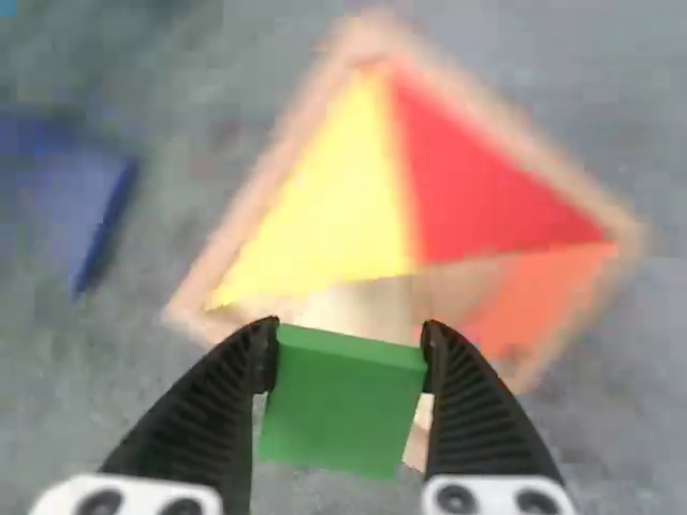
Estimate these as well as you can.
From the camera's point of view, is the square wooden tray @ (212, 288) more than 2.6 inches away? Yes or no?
yes

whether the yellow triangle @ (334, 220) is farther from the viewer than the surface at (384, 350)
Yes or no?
yes

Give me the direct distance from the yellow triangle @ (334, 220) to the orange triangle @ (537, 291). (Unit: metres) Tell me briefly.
From the yellow triangle @ (334, 220) to the orange triangle @ (537, 291) it is 0.079 metres.

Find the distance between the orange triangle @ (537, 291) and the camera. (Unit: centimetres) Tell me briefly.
The z-distance from the camera to the orange triangle @ (537, 291) is 17.7 centimetres.

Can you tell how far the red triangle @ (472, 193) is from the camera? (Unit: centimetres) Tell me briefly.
The distance between the lens and the red triangle @ (472, 193) is 16.7 centimetres.

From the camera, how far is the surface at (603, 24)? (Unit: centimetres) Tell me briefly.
From the viewpoint of this photo, the surface at (603, 24) is 17.1 centimetres away.

